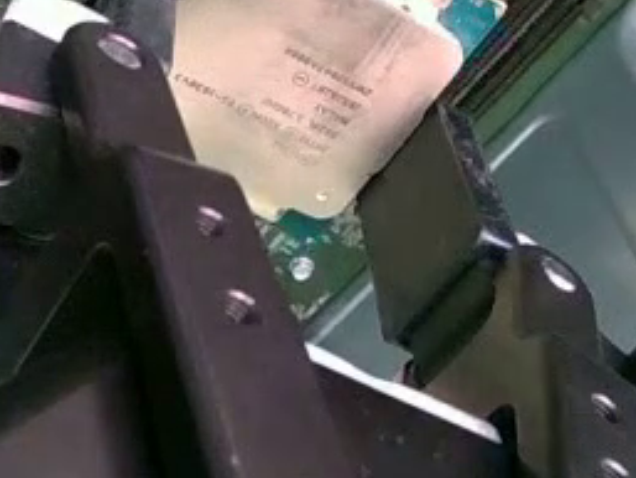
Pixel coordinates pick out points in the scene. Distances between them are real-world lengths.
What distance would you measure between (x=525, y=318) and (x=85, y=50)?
0.06 metres

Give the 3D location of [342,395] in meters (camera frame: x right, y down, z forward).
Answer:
(0.002, 0.014, 0.090)

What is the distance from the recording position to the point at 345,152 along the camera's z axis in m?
0.16

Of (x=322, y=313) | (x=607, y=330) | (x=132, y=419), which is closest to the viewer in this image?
(x=132, y=419)

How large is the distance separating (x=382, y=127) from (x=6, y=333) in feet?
0.24

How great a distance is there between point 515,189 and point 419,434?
19.0 centimetres

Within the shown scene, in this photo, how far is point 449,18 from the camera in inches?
6.20

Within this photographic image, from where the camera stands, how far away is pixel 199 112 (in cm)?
15.0

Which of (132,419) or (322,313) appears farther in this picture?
(322,313)

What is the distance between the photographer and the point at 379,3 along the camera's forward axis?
5.62 inches

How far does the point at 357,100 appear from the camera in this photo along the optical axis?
15.2cm

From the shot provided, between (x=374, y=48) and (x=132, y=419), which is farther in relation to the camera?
(x=374, y=48)

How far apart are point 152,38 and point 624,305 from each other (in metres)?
0.14

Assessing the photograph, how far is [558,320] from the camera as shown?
12.0 cm

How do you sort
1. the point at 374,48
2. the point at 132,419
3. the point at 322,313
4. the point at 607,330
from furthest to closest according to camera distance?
1. the point at 322,313
2. the point at 607,330
3. the point at 374,48
4. the point at 132,419

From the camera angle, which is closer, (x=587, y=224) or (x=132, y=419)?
(x=132, y=419)

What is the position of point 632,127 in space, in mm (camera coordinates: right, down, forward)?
(76, -28, 246)

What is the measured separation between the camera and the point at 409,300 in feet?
0.47

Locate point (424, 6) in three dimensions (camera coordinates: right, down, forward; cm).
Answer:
(1.6, -3.6, 15.0)

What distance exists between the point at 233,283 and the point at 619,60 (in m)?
0.20

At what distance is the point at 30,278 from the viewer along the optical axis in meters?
0.10

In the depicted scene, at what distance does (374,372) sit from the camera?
0.965ft

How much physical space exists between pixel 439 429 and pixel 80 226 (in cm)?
3.9
